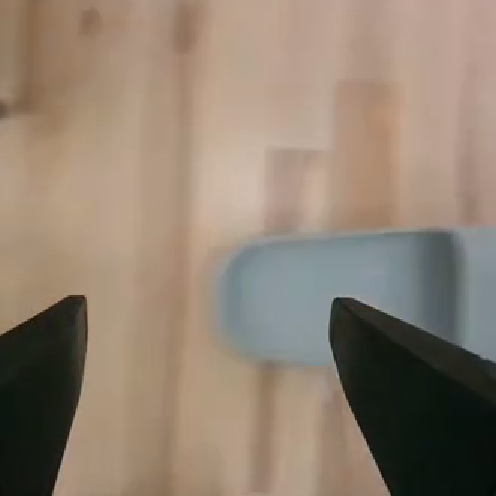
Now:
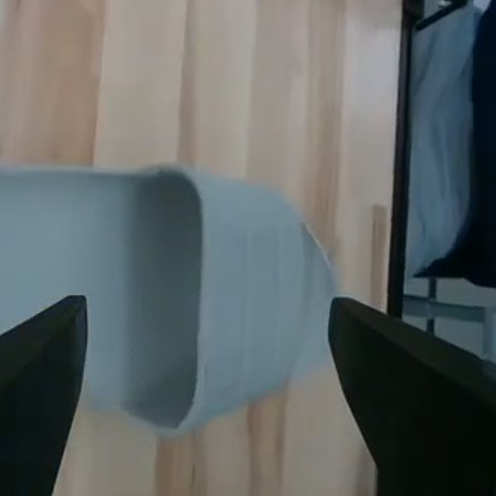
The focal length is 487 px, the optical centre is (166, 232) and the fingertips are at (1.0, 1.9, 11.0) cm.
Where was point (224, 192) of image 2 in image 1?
[485, 239]
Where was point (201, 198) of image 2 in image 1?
[462, 245]
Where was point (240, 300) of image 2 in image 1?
out of view
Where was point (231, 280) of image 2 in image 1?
[489, 300]
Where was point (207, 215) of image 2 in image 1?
[467, 256]
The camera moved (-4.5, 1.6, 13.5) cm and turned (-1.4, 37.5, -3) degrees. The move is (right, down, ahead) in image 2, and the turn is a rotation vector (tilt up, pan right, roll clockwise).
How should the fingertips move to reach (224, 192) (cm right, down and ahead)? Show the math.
Match in image 1: (485, 239)
Lens distortion: small
Corrected for the turn = (485, 239) rotated by (1.4, -37.5, 3) degrees = (129, 233)
Disparity in x = 129 - 224 = -95 px
Pixels from centre = 129 - 166 = -37 px
Depth = (focal length · move right - pixels from centre · move ahead) / disparity = (487 · (-4.5) - (-37) · 13.5) / (-95) = (-2191.5 - (-499.5)) / (-95) = -1692 / (-95) = 17.8 cm
Right of the camera = (x - centre x) · depth / focal length = (224 - 166) · 17.8 / 487 = 2.1 cm
Down from the camera = (y - centre y) · depth / focal length = (192 - 232) · 17.8 / 487 = -1.5 cm
Offset = (right, down, depth) - fingertips = (2.1, -1.5, 17.8) - (1.0, 1.9, 11.0) = (1.1, -3.4, 6.8) cm
Between the fingers? no
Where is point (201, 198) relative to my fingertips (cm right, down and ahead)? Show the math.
Match in image 1: (462, 245)
Lens distortion: small
Corrected for the turn = (462, 245) rotated by (1.4, -37.5, 3) degrees = (112, 237)
Disparity in x = 112 - 201 = -89 px
Pixels from centre = 112 - 166 = -54 px
Depth = (focal length · move right - pixels from centre · move ahead) / disparity = (487 · (-4.5) - (-54) · 13.5) / (-89) = (-2191.5 - (-729)) / (-89) = -1462.5 / (-89) = 16.4 cm
Right of the camera = (x - centre x) · depth / focal length = (201 - 166) · 16.4 / 487 = 1.2 cm
Down from the camera = (y - centre y) · depth / focal length = (198 - 232) · 16.4 / 487 = -1.1 cm
Offset = (right, down, depth) - fingertips = (1.2, -1.1, 16.4) - (1.0, 1.9, 11.0) = (0.2, -3.0, 5.4) cm
Between the fingers? no
